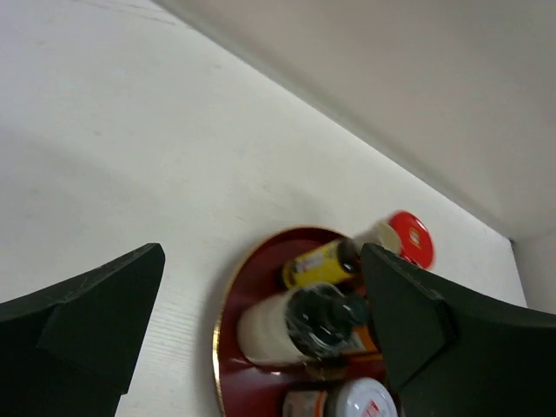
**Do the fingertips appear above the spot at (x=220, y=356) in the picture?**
yes

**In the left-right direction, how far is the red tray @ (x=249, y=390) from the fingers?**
left: 17 millimetres

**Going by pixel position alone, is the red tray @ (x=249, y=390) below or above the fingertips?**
below

